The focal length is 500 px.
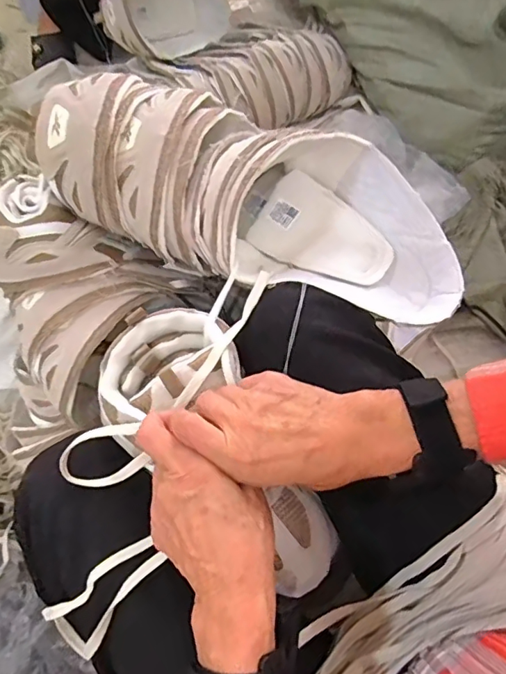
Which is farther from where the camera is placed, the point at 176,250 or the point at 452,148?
the point at 452,148

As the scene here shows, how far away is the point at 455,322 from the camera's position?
0.820 meters

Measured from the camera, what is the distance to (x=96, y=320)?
473mm

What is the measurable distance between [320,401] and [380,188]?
252 mm

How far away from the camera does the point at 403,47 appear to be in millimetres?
810

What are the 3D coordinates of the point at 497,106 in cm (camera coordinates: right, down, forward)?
(39.5, -37.2, 81.1)

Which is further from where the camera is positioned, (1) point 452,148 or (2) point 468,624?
(1) point 452,148

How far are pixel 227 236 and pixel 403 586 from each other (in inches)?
11.92

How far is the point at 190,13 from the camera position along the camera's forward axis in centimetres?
95.8

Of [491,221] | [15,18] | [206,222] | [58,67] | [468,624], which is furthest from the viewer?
[15,18]

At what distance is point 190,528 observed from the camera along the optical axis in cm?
29.6

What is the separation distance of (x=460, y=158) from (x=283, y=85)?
0.331 metres

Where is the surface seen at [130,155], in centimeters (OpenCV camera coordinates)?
(-11.2, -16.5, 45.7)

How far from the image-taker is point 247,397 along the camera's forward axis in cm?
32.3

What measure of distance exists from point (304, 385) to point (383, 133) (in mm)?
694

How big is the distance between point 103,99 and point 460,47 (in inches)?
23.76

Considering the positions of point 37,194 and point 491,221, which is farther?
point 491,221

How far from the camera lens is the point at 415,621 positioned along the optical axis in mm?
350

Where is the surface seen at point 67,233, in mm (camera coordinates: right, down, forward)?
(-176, -97, 474)

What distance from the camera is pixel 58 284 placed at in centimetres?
48.4

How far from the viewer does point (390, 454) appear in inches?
11.56

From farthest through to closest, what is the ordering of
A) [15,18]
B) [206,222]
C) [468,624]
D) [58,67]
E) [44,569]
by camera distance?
[15,18] → [58,67] → [206,222] → [44,569] → [468,624]

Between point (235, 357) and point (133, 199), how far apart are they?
0.190 metres
